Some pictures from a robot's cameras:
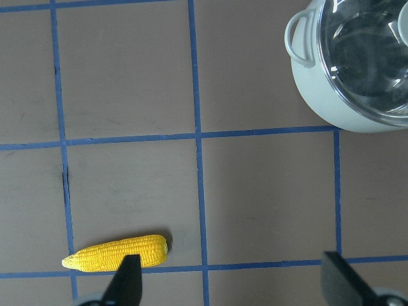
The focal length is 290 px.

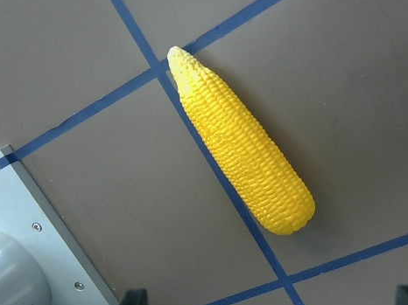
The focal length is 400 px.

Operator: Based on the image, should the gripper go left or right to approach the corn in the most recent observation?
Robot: Right
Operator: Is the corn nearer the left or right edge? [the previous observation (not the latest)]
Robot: Left
